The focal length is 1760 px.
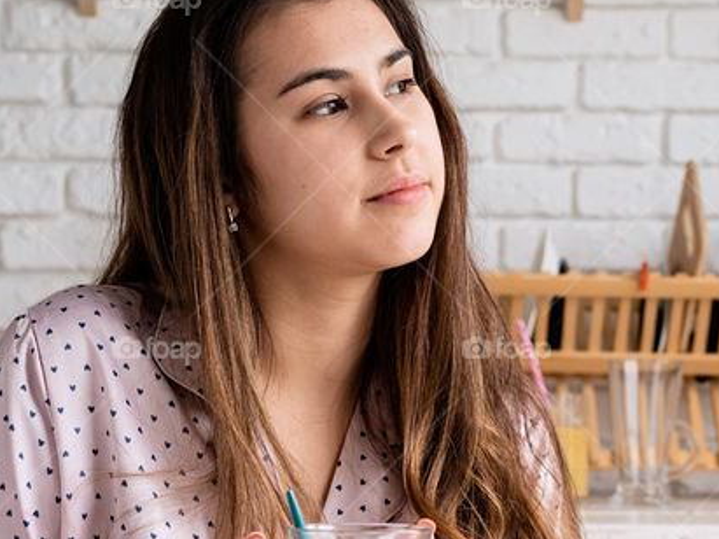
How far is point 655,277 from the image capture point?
2.74 metres

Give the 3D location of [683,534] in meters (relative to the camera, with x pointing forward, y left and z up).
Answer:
(2.28, -0.43, -0.35)

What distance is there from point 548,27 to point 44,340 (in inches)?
63.1

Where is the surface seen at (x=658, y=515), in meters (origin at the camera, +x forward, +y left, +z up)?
(2.38, -0.41, -0.34)

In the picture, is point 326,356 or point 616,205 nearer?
point 326,356

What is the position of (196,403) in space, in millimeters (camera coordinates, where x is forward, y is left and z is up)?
(1594, 147, -121)

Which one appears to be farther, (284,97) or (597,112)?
(597,112)

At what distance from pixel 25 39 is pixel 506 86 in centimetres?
81

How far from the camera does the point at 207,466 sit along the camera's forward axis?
157 centimetres

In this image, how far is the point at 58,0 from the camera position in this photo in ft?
9.85

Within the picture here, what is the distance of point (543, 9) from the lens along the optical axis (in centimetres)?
298

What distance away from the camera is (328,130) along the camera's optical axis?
1641 millimetres

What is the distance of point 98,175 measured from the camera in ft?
9.80

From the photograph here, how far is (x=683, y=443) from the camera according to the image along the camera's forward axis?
2.84m

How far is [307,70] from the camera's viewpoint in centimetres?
166

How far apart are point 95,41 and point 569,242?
2.83 ft

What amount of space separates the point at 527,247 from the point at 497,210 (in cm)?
8

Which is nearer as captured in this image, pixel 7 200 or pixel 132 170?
pixel 132 170

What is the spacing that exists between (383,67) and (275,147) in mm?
127

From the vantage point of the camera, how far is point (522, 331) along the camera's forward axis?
92.4 inches

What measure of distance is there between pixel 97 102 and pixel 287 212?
4.63ft
